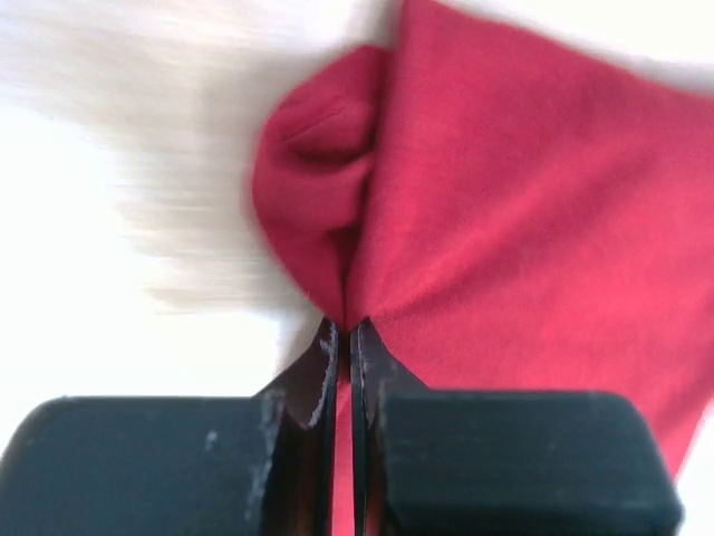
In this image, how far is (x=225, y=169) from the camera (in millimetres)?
126

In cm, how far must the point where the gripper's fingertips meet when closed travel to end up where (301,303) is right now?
1.9

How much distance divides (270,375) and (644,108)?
16.8 centimetres

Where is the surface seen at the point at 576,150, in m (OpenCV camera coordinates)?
(0.077, -0.042, 0.154)

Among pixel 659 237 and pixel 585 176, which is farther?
pixel 659 237

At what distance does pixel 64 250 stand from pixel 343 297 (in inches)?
3.22

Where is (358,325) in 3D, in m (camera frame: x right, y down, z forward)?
(0.000, 0.016, 0.130)

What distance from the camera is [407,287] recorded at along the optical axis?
0.150 metres

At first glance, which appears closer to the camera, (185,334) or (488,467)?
(488,467)

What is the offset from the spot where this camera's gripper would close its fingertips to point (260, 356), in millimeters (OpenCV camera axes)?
(-32, 13, 10)

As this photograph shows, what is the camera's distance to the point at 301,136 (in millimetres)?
125

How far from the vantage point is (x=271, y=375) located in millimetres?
165

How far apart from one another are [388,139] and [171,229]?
0.070m

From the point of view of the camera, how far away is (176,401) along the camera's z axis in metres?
0.034

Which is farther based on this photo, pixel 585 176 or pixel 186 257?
pixel 585 176

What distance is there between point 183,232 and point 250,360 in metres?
0.054

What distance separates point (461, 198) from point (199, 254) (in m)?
0.086

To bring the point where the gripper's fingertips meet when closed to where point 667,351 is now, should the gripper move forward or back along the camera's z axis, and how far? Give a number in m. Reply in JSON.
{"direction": "forward", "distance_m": 0.074}

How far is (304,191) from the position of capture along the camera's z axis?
128 mm

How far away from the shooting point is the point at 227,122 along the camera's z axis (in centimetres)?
12.1

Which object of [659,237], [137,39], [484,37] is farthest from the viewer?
[659,237]

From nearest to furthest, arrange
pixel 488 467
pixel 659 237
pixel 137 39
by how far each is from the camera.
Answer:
pixel 488 467
pixel 137 39
pixel 659 237

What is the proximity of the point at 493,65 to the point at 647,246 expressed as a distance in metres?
0.110

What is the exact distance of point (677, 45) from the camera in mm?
156

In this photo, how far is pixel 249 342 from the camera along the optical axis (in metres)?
0.155

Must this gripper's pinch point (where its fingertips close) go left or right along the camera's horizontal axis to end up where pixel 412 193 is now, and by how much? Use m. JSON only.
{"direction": "right", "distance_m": 0.020}

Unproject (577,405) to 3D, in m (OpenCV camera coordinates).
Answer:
(0.017, 0.010, 0.034)
